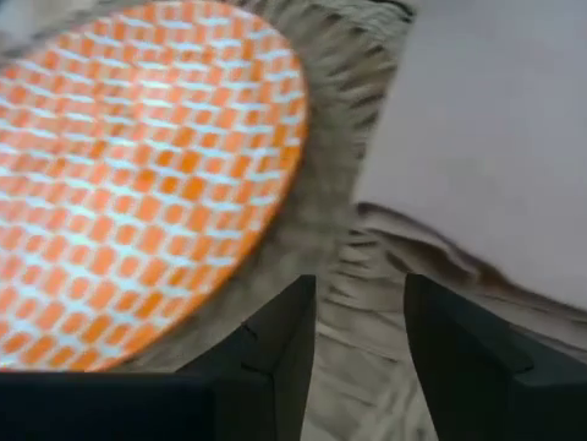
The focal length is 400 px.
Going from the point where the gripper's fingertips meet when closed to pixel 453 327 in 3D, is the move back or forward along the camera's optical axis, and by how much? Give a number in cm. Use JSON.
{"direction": "back", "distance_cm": 3.6}

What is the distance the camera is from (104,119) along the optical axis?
0.219m

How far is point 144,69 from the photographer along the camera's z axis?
231mm

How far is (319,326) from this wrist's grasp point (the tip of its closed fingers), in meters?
0.040

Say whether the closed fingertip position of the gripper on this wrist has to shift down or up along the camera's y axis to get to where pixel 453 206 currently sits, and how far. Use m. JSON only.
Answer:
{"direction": "up", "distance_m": 0.024}

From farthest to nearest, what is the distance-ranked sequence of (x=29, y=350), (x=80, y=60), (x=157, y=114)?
1. (x=80, y=60)
2. (x=157, y=114)
3. (x=29, y=350)

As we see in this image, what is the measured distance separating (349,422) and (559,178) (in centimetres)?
11.6

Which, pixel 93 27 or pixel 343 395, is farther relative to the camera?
pixel 93 27

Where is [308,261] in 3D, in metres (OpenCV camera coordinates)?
(0.006, 0.016, 0.155)

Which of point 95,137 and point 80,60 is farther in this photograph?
point 80,60

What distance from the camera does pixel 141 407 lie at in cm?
3.5

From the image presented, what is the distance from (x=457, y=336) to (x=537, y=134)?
119 mm

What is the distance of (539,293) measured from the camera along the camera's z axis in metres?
0.125

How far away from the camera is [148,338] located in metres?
0.133

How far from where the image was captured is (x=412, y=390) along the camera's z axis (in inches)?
4.90

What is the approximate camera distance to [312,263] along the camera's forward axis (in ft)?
0.506

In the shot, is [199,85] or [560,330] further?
[199,85]

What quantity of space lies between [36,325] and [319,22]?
0.204m

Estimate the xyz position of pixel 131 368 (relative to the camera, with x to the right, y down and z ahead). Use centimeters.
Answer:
(-6.1, 5.6, 15.3)

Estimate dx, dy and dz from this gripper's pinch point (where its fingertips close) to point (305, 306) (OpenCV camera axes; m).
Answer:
(-0.016, -0.001, -0.026)

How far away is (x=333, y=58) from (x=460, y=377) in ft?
0.591

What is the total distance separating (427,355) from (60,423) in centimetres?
7.1

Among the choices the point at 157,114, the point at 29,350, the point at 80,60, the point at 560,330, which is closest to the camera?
the point at 560,330

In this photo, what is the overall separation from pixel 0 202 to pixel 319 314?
0.174 m

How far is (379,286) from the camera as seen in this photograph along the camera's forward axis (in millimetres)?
144

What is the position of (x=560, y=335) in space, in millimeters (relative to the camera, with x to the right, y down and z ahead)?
(87, 37, 121)

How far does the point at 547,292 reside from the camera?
0.125m
